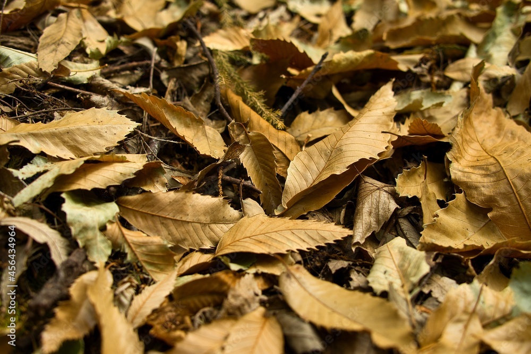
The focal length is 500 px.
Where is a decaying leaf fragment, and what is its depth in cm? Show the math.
Pixel: (277, 235)
Edge pixels: (220, 240), (350, 230)
Size in pixels = sqrt((350 - 220)**2 + (240 - 230)**2) = 130 px
Actual size ~ 10.1 cm
Depth = focal length * actual size / size in pixels = 500 * 10.1 / 130 = 38.8 cm
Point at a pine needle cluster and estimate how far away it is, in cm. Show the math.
Pixel: (245, 88)
Edge pixels: (214, 52), (281, 128)
Size in pixels = sqrt((281 - 214)**2 + (128 - 52)**2) = 101 px
Actual size ~ 10.2 cm
Depth = focal length * actual size / size in pixels = 500 * 10.2 / 101 = 50.5 cm
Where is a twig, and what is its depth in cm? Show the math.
Pixel: (213, 71)
Edge pixels: (189, 20), (229, 122)
Size in pixels = sqrt((229 - 189)**2 + (122 - 20)**2) = 110 px
Actual size ~ 10.6 cm
Depth = focal length * actual size / size in pixels = 500 * 10.6 / 110 = 48.2 cm
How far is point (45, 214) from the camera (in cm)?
39.6
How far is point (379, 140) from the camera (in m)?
0.434
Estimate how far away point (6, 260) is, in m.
0.369
